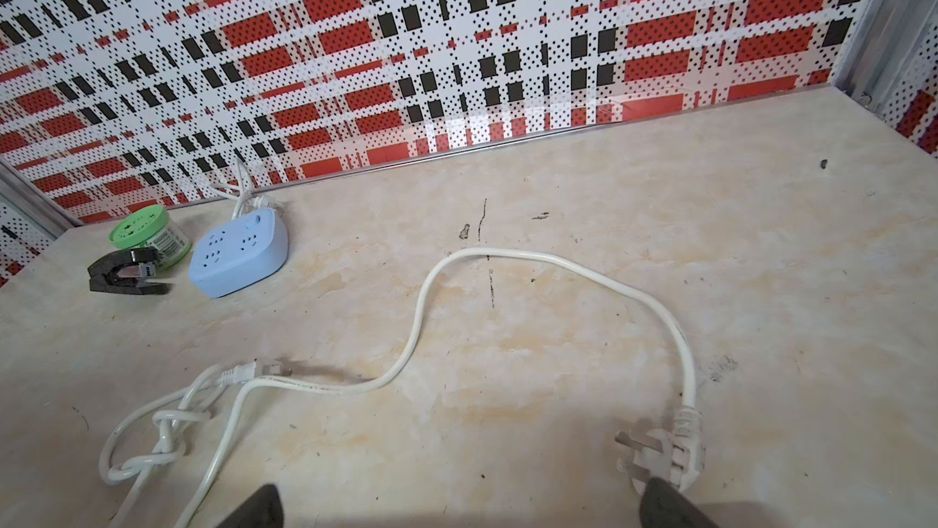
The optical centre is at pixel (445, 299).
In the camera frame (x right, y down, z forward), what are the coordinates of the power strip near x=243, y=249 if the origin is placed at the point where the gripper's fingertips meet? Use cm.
(-22.8, -10.0, 29.5)
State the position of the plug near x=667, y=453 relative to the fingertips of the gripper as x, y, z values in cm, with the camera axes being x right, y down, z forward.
(10.4, 2.1, 8.3)
